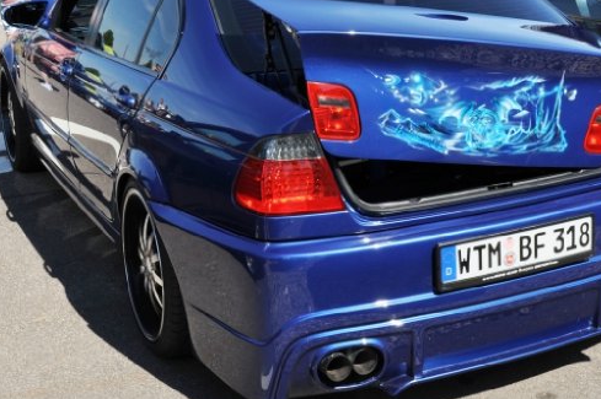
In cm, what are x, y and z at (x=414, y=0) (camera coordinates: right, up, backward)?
(41, 72, -410)

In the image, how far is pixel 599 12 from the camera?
6487 mm

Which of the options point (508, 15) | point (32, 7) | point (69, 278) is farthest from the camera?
point (32, 7)

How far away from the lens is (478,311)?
11.5 feet

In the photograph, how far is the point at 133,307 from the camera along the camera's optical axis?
4.54 meters

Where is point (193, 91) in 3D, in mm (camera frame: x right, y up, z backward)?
(-355, 361, -3834)

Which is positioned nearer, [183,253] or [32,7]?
[183,253]

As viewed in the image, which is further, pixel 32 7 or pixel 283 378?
pixel 32 7

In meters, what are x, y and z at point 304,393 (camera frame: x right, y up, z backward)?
(0.01, -0.59, -3.56)

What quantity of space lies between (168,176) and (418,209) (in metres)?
0.90

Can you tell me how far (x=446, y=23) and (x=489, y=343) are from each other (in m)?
1.03

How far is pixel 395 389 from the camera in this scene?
11.6 feet

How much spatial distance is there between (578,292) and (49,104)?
3088 mm

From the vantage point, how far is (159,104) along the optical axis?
4050mm

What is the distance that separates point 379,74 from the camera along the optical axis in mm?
3376

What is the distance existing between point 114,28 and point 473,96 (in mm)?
1929

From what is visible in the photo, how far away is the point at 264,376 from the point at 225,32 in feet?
3.84

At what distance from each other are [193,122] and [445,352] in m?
1.10

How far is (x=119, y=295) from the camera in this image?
513 cm

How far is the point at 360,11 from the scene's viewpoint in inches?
146

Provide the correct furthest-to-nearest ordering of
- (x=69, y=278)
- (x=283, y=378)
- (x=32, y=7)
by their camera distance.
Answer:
(x=32, y=7) → (x=69, y=278) → (x=283, y=378)

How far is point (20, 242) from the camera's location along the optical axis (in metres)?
5.94
